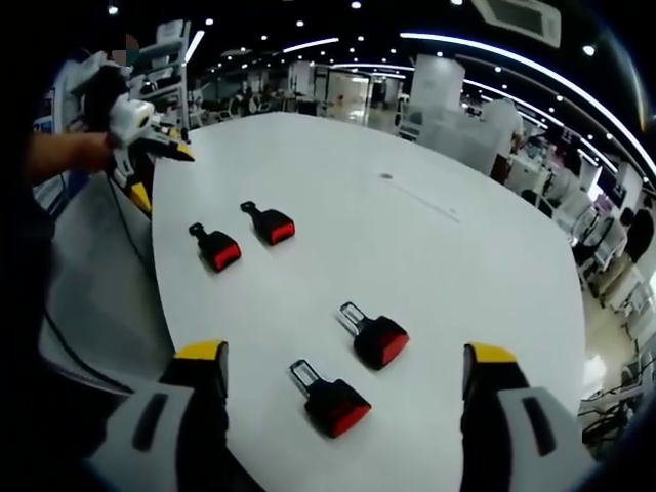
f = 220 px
The camera sees the point at column 414, row 353 at a depth of 8.8 inches.
The camera sees the point at column 402, row 388 at a depth of 7.5 inches.
The camera sees the point at column 493, row 290 at a depth of 11.8 inches.
The camera sees the point at column 379, row 135 at a depth of 40.5 inches.
The camera sees the point at column 270, row 130 at a depth of 39.0 inches.
The camera sees the point at column 435, row 217 at a depth of 17.6 inches.
The distance between the lens and the point at column 241, row 95 is 156.5 inches.
